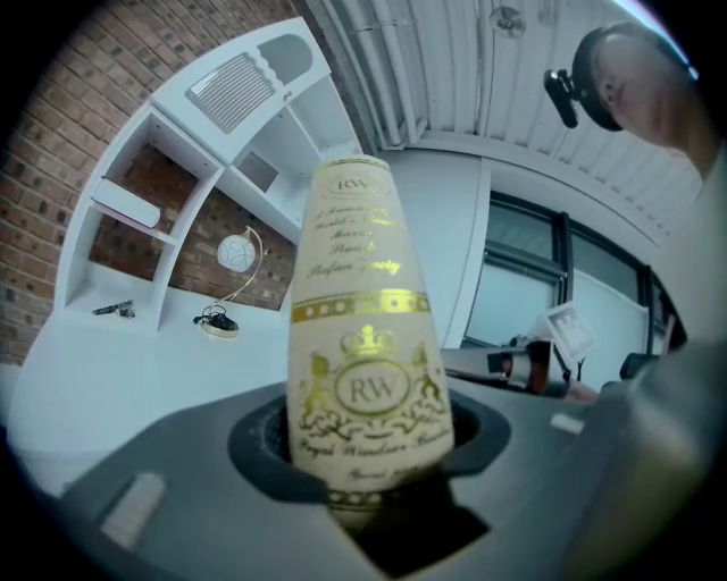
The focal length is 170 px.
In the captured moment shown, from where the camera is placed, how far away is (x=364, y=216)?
3.37 inches

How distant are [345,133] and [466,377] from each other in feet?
3.80

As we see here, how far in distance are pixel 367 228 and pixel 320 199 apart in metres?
0.04

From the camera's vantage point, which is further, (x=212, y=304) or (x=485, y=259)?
(x=485, y=259)

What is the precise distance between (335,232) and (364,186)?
3.6cm

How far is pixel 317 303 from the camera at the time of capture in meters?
0.07

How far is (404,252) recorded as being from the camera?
0.09m

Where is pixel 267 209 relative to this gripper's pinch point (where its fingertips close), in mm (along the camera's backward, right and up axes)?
(-473, -402, 369)

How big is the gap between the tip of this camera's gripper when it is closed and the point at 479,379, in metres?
0.12

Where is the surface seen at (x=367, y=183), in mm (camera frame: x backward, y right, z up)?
(-94, 0, 64)

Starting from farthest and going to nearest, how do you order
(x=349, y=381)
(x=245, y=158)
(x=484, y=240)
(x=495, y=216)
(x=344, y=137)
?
1. (x=495, y=216)
2. (x=484, y=240)
3. (x=344, y=137)
4. (x=245, y=158)
5. (x=349, y=381)

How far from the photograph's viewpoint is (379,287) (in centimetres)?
7.3

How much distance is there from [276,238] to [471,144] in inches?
73.52

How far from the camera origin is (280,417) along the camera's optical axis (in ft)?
0.21

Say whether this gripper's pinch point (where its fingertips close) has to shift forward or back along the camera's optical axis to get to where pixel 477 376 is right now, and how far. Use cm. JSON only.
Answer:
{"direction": "forward", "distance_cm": 3.5}

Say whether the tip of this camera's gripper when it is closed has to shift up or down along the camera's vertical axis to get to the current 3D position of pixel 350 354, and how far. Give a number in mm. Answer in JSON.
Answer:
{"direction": "up", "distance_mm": 29}

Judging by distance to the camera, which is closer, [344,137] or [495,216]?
[344,137]

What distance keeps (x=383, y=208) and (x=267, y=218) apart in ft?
2.64

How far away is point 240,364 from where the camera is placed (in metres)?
0.44

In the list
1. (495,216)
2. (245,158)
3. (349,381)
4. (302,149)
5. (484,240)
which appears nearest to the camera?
(349,381)

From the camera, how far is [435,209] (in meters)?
1.25

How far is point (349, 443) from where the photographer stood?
0.164ft

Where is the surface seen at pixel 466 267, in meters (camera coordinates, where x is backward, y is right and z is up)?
(-1.065, 0.669, 0.149)

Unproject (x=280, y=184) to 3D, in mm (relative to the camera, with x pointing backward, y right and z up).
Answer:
(-745, -451, 541)

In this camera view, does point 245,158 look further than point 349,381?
Yes

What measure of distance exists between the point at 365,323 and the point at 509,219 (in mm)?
2059

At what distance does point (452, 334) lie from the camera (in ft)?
3.24
